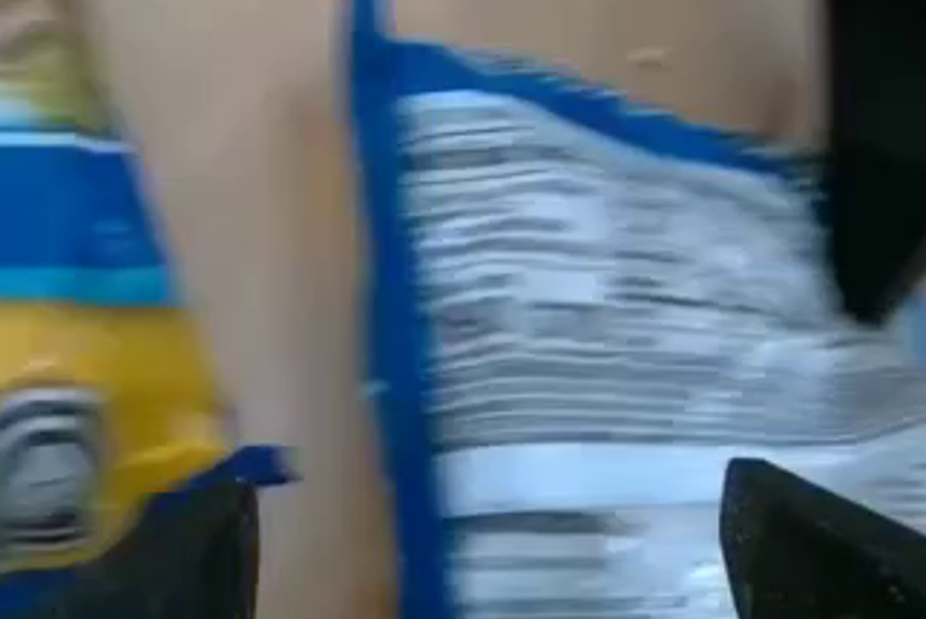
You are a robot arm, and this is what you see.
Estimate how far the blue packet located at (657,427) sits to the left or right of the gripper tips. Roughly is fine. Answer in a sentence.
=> Centering the tool tip on the blue packet located at (657,427) calls for a sideways translation of 3cm to the right.
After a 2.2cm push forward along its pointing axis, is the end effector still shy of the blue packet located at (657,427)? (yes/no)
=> yes
